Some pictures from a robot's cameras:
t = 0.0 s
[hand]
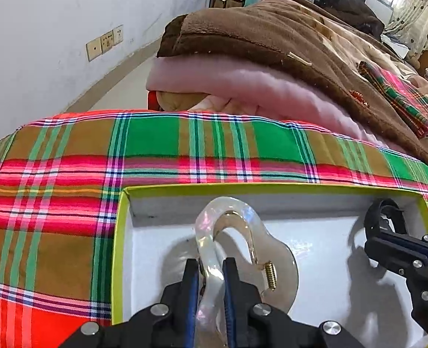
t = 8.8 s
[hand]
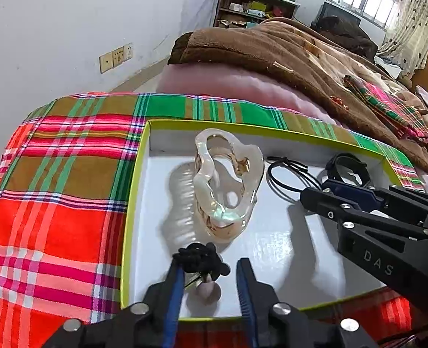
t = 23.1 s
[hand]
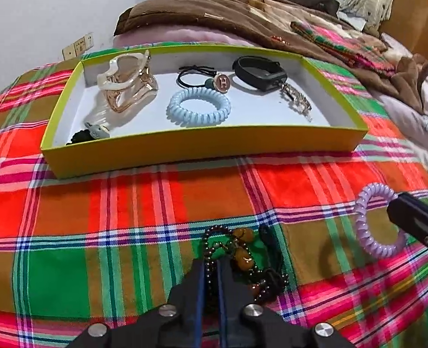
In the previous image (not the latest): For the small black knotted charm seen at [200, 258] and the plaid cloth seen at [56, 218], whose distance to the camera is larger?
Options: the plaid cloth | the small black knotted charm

the plaid cloth

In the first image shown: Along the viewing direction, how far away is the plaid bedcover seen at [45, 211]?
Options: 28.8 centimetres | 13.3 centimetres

13.3 centimetres

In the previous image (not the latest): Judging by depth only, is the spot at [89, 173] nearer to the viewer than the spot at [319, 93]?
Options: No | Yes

Yes

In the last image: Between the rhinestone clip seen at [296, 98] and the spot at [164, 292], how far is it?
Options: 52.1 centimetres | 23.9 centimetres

23.9 centimetres

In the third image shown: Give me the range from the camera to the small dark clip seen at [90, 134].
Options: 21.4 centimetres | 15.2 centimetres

15.2 centimetres

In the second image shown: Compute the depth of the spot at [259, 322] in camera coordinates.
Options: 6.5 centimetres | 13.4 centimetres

6.5 centimetres

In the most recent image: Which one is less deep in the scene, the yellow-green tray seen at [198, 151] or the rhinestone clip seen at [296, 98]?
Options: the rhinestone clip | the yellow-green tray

the yellow-green tray

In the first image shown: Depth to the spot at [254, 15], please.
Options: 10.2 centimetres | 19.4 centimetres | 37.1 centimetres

37.1 centimetres

